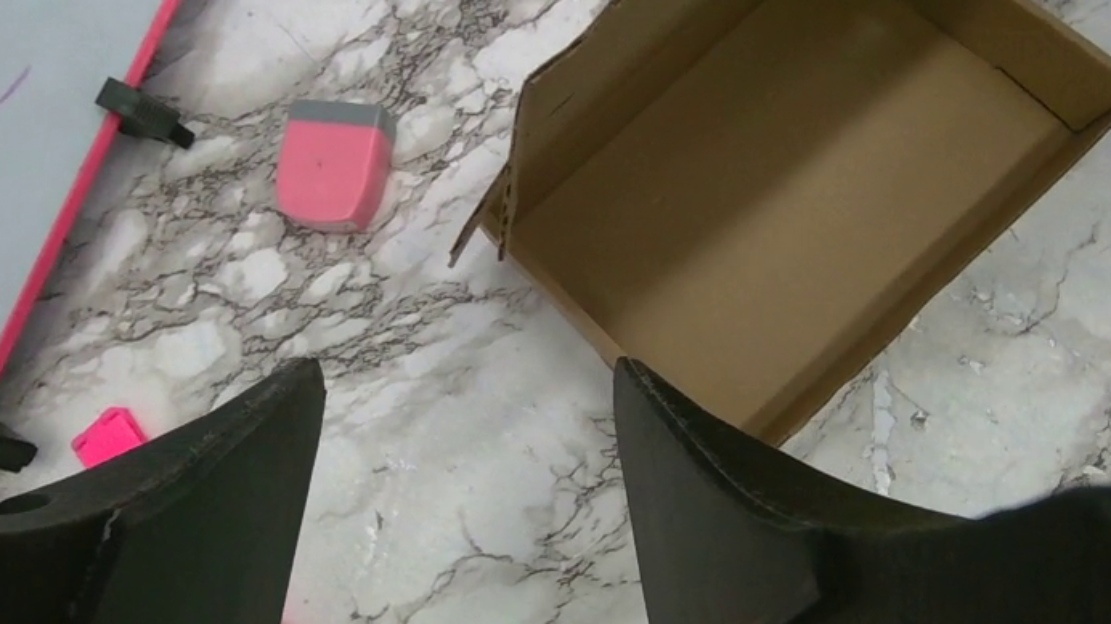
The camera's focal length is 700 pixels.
**Drag the pink eraser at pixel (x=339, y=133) horizontally toward the nearest side edge of the frame. Which of its sides is at the front, left or right?**
Left

**After exchanging the two side halves of this picture, would the left half contain the pink eraser?**
No

